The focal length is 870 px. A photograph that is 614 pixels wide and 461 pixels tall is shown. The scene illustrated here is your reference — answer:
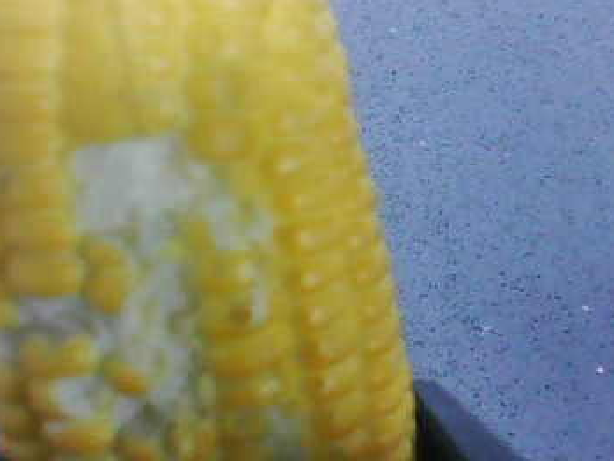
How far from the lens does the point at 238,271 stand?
0.089m

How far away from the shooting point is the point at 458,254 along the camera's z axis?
476mm

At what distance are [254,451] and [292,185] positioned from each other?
29mm

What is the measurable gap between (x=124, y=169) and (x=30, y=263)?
0.013m

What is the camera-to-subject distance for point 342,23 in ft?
1.819

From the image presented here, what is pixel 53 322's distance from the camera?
8.7 cm

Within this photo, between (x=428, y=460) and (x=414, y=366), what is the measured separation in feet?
1.114

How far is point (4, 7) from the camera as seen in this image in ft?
0.264

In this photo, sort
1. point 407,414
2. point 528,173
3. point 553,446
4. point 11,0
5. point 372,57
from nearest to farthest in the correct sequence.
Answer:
point 11,0 → point 407,414 → point 553,446 → point 528,173 → point 372,57

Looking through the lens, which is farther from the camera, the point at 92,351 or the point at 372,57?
the point at 372,57

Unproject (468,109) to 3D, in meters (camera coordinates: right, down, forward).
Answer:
(0.095, -0.071, 0.526)

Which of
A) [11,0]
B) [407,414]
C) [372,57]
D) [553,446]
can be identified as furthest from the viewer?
[372,57]

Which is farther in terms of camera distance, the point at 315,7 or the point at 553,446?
the point at 553,446

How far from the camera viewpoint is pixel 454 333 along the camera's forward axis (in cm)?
45.1

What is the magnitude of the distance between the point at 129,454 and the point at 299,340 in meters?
0.022

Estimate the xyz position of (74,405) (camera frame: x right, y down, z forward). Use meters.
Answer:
(-0.024, 0.018, 0.089)

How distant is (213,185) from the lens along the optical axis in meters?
0.087

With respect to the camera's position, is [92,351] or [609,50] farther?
[609,50]

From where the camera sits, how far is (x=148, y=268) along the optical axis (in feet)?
0.286

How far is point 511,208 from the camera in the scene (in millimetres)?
492

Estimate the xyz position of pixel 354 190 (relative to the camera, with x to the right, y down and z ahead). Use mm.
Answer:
(5, -4, 94)

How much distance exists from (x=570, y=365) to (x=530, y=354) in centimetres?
1.9
